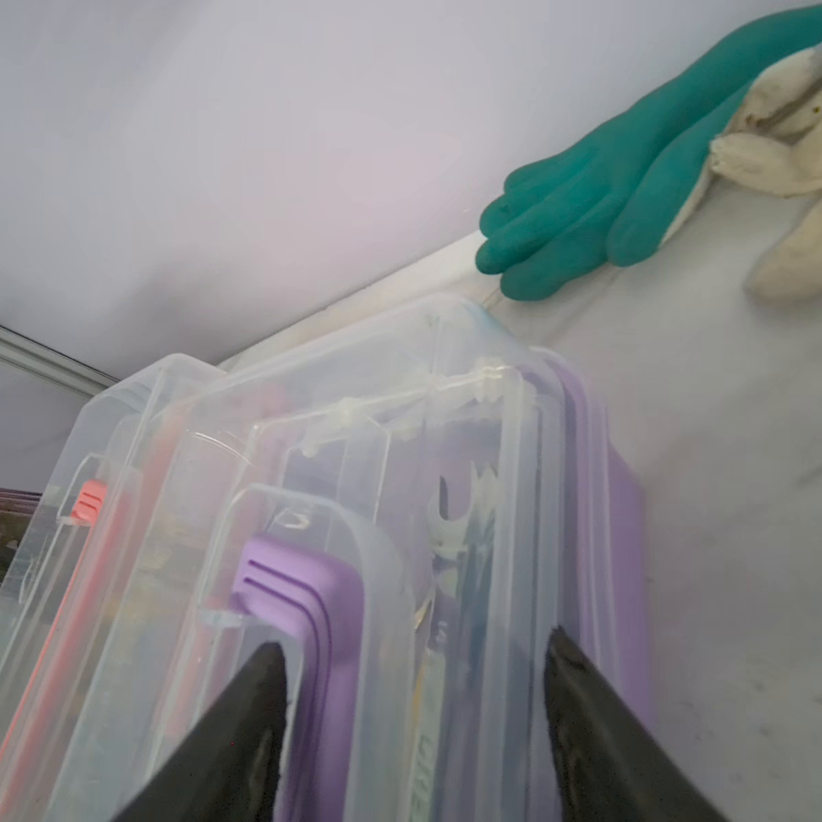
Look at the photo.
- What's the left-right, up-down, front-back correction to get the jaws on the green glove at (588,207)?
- 0.093 meters to the right, 0.066 meters up and 0.201 meters forward
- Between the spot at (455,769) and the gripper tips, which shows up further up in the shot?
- the gripper tips
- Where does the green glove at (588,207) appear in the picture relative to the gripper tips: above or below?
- above
